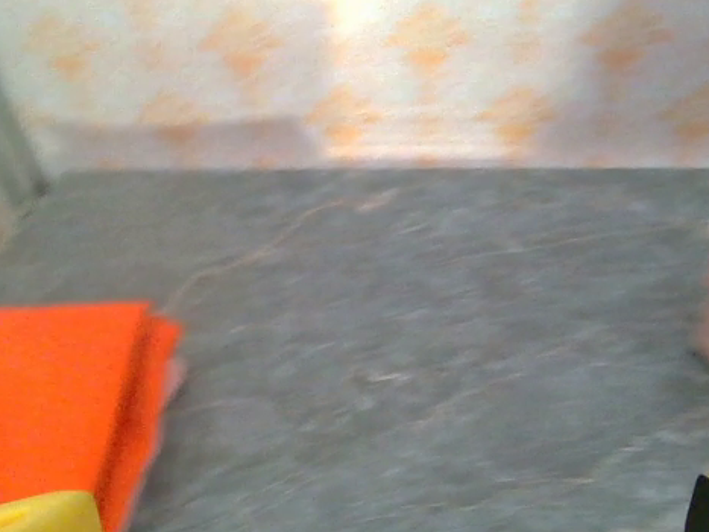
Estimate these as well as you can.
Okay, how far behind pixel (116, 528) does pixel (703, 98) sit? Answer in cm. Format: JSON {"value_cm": 19.1}
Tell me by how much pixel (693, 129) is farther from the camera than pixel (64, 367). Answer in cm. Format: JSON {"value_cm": 18.5}
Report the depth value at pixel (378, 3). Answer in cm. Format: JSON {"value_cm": 43.2}
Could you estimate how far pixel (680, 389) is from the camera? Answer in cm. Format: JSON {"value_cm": 31.5}
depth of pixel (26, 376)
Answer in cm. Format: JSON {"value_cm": 28.1}
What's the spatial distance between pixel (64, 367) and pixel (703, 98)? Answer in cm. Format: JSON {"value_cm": 47.3}
